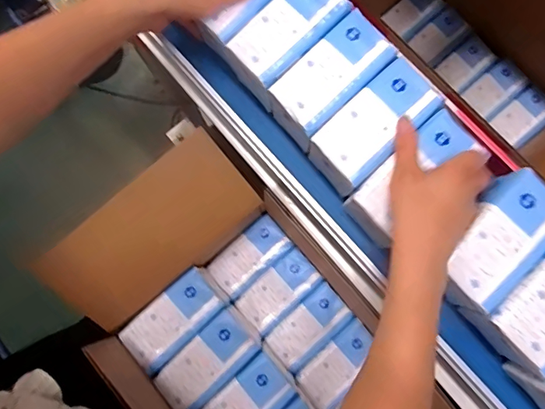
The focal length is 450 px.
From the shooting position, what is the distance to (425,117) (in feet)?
1.335

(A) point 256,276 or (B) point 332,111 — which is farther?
(A) point 256,276

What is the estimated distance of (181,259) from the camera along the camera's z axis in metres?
0.548

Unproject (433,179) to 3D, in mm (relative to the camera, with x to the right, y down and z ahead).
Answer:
(135, -22, 374)

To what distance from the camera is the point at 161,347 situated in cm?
53.5

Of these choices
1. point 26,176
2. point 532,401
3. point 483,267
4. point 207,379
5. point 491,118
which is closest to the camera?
point 483,267

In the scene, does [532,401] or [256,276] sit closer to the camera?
[532,401]

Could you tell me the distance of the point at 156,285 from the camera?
544 mm

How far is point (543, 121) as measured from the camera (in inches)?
27.42

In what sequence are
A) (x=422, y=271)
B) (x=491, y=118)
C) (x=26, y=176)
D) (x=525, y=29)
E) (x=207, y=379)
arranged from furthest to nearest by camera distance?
(x=26, y=176)
(x=491, y=118)
(x=525, y=29)
(x=207, y=379)
(x=422, y=271)

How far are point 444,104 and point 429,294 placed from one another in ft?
0.582

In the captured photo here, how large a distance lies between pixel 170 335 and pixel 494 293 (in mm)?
352

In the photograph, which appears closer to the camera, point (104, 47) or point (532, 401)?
point (104, 47)

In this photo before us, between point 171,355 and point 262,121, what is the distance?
0.957ft

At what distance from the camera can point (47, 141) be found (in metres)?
1.405

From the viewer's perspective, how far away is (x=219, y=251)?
63.4 centimetres

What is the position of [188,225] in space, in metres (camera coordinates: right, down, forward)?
(-0.100, 0.023, 0.538)

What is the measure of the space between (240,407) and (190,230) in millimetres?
209

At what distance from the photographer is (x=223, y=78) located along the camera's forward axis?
480 millimetres

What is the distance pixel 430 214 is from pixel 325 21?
0.687 feet

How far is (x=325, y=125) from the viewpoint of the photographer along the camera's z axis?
1.348 feet

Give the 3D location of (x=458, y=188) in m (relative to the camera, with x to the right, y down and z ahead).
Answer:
(0.157, -0.015, 0.375)

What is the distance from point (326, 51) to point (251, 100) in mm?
109
